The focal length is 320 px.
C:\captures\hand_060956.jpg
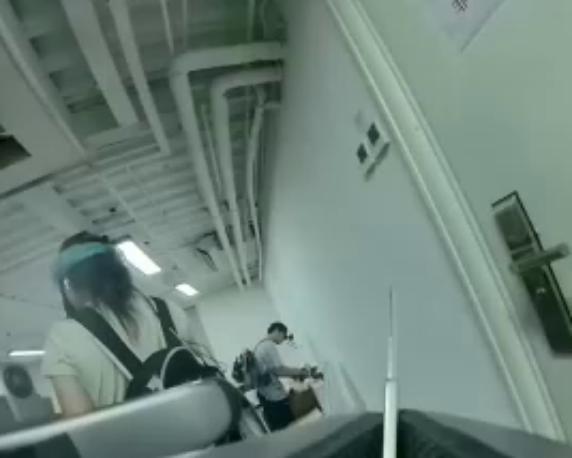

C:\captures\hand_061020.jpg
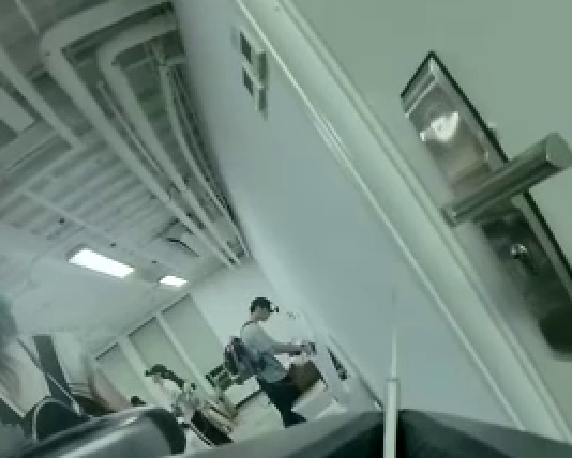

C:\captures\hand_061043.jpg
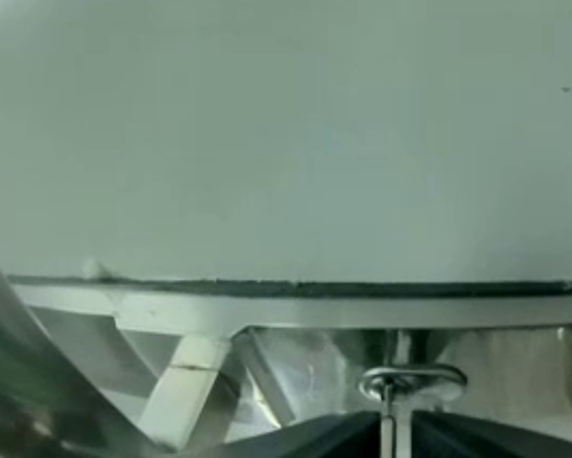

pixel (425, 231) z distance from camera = 7 centimetres
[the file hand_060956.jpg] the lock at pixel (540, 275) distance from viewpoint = 45 centimetres
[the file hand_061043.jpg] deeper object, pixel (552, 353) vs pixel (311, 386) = pixel (311, 386)
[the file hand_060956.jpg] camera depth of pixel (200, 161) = 208 centimetres
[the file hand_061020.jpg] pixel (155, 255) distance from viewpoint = 398 centimetres
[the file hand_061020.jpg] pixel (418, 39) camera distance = 25 centimetres
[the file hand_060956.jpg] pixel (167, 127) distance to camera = 201 centimetres
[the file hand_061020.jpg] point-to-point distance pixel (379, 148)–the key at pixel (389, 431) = 36 centimetres
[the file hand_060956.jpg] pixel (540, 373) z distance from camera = 51 centimetres
